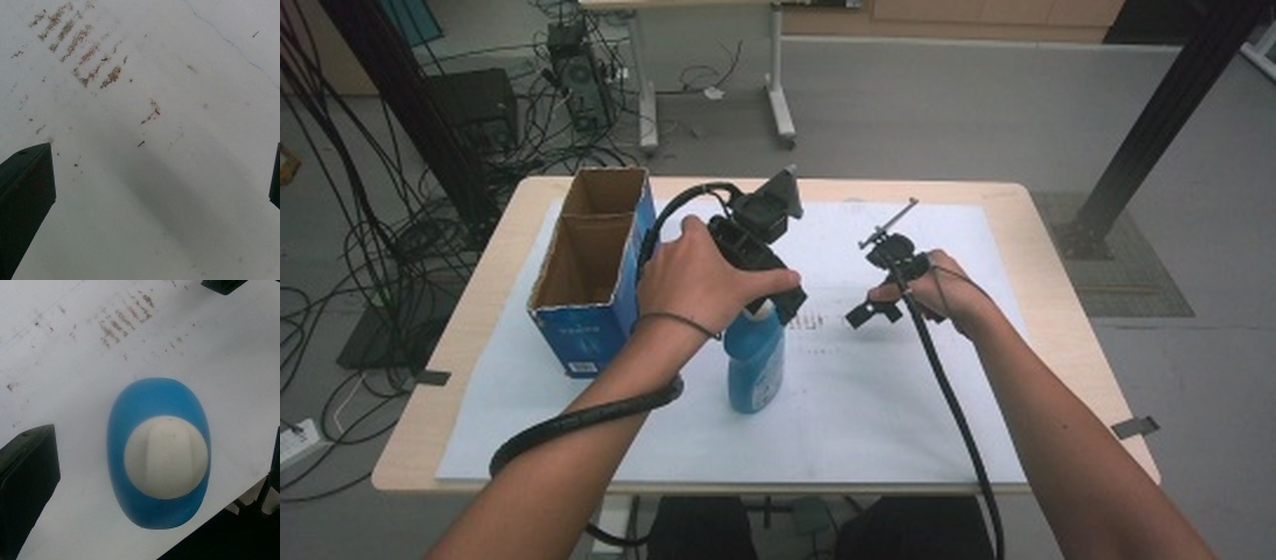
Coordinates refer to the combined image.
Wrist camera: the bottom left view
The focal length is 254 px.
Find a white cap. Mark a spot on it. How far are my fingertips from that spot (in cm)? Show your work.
Where the fingertips would meet: pixel (160, 437), depth ≈ 11.4 cm
White cap: pixel (166, 457), depth ≈ 9.0 cm
Ahead = object depth - fingertip depth = 9.0 - 11.4 = -2.4 cm
Right of the fingertips ≈ 0.0 cm
Down from the fingertips ≈ 0.6 cm
Straight-line distance = √(ahead² + right² + down²) = √((-2.4)² + 0.0² + 0.6²) = 2.5 cm
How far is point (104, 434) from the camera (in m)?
0.286
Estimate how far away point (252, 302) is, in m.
0.280
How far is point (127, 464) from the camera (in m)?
0.097
